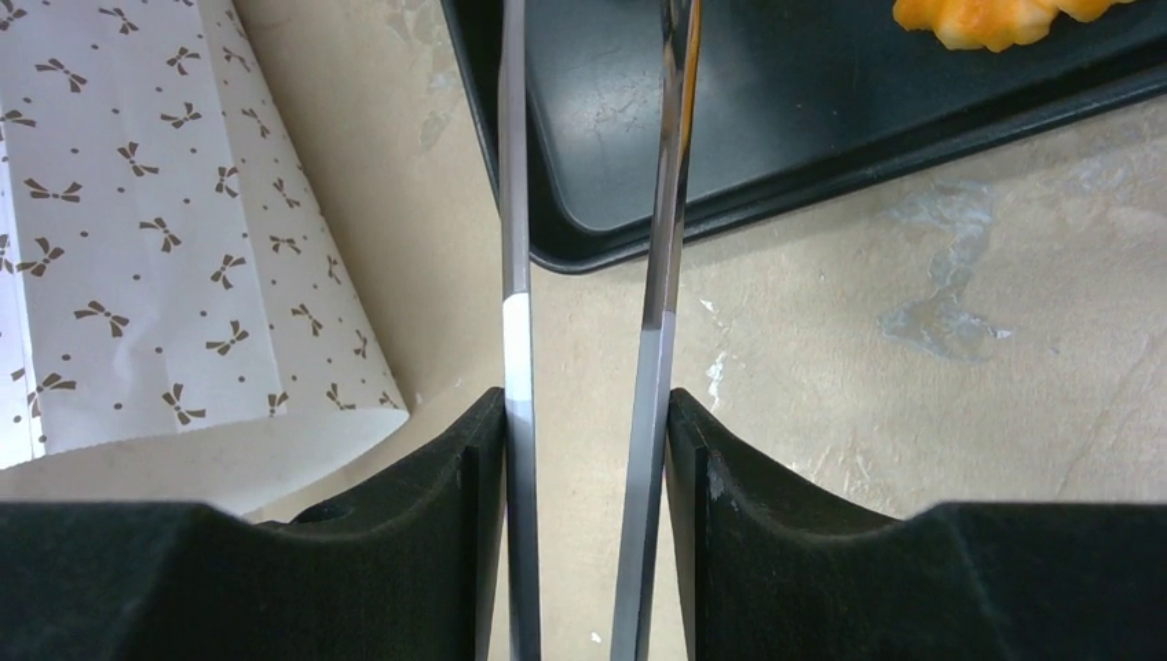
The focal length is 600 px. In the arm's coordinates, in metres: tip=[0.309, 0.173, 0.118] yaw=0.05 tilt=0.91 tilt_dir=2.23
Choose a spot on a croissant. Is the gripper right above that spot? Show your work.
Croissant: at (983, 33)
Spot straight below the gripper: (747, 337)
Offset right in the picture ~ 0.071 m
Offset up in the picture ~ 0.093 m
Picture right, in the arm's axes = (cos(yaw), sin(yaw)) = (cos(0.05), sin(0.05)) = (0.999, 0.050)
Picture up, in the arm's axes = (-sin(yaw), cos(yaw)) = (-0.050, 0.999)
Move = offset right * picture right + offset up * picture up = 0.071 * (0.999, 0.050) + 0.093 * (-0.050, 0.999) = (0.066, 0.096) m
Target = tip + move = (0.309, 0.173) + (0.066, 0.096) = (0.375, 0.269) m
Length of the move = sqrt(0.066**2 + 0.096**2) = 0.116 m
Lined up (within 0.02 m)? 0.116 >= 0.02, so no
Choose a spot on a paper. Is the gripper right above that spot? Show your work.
Paper: at (187, 343)
Spot straight below the gripper: (747, 337)
Offset right in the picture ~ -0.201 m
Offset up in the picture ~ -0.007 m
Picture right, in the arm's axes = (cos(yaw), sin(yaw)) = (cos(0.05), sin(0.05)) = (0.999, 0.050)
Picture up, in the arm's axes = (-sin(yaw), cos(yaw)) = (-0.050, 0.999)
Move = offset right * picture right + offset up * picture up = -0.201 * (0.999, 0.050) + (-0.007) * (-0.050, 0.999) = (-0.200, -0.017) m
Target = tip + move = (0.309, 0.173) + (-0.200, -0.017) = (0.109, 0.156) m
Length of the move = sqrt((-0.200)**2 + (-0.017)**2) = 0.201 m
Lined up (within 0.02 m)? 0.201 >= 0.02, so no
